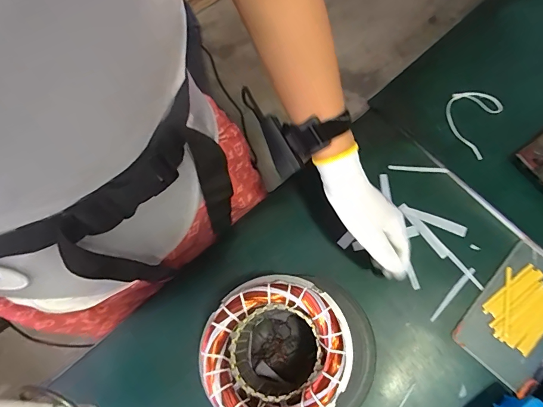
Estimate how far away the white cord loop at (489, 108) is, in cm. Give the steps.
Endpoints: (500, 100), (476, 159)
True size ≈ 10.1 cm
Size in the image = sqrt((500 - 476)^2 + (159 - 100)^2) = 64 px
Focal length ≈ 390 px
Depth = focal length * true size / size in the image = 390 * 10.1 / 64 = 61.5 cm
